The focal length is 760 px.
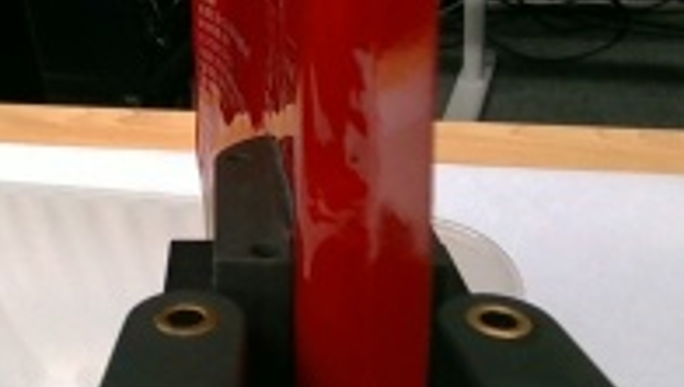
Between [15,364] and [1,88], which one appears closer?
[15,364]

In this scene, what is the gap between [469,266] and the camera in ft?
0.635

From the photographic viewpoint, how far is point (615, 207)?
0.341m

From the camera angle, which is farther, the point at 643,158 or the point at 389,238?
the point at 643,158

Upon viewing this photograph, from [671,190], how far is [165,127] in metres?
0.265

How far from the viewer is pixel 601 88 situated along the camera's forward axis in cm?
181.2

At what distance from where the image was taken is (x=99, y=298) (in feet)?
0.806

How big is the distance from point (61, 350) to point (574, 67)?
178.6 centimetres

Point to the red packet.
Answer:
[329, 54]

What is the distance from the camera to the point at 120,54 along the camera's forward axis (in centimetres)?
151.1

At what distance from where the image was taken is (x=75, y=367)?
26.6 centimetres

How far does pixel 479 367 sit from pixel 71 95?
1571 millimetres

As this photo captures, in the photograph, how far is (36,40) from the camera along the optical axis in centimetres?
143.1

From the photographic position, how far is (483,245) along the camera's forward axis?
0.191 metres

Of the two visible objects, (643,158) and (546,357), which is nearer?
(546,357)

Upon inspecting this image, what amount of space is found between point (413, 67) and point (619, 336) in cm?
25.6

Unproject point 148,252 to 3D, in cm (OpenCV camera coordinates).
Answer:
(-6.1, 1.9, 23.1)

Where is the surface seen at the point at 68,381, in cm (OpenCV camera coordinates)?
(-10.1, 7.0, 27.0)
